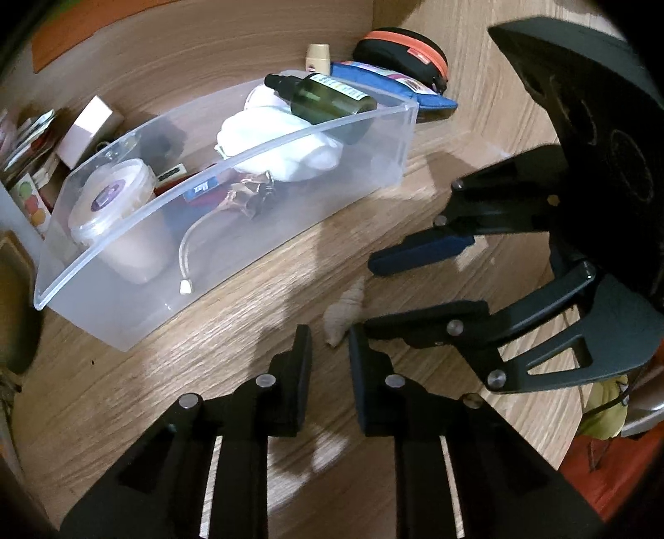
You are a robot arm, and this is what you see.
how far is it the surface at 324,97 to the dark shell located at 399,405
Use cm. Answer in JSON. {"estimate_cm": null}
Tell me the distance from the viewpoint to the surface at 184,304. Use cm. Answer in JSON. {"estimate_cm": 13}
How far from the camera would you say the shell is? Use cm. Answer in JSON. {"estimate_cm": 14}
